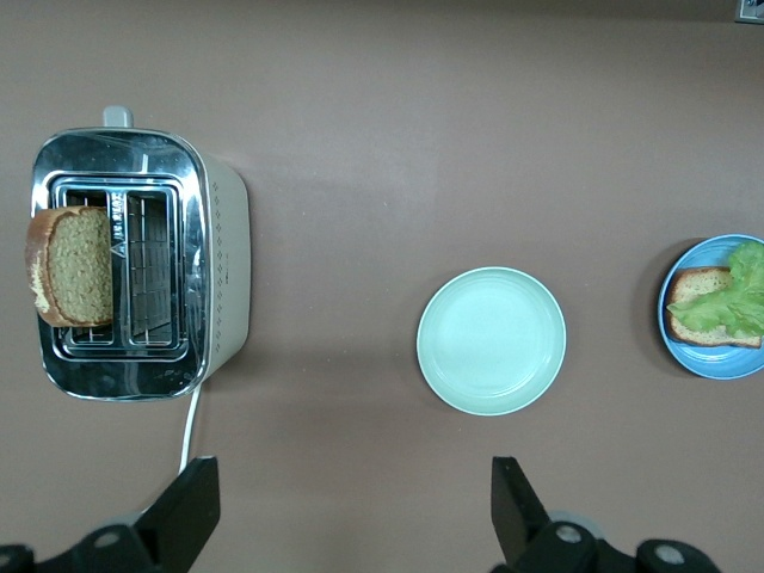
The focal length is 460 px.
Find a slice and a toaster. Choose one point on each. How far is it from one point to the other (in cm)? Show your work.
Slice: pixel (67, 253), depth ~ 38.4 cm
Toaster: pixel (176, 205), depth ~ 40.8 cm
Difference across the image ~ 9.2 cm
Depth difference = 40.8 - 38.4 = 2.4 cm
Straight-line distance = sqrt(difference across the image**2 + depth difference**2) = sqrt(9.2**2 + 2.4**2) = 9.5 cm
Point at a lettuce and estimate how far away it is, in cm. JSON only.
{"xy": [733, 307], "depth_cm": 60.5}
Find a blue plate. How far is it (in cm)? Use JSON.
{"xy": [720, 363], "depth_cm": 63.7}
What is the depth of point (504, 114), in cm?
60.0
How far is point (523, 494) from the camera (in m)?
0.122
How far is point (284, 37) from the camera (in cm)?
57.5
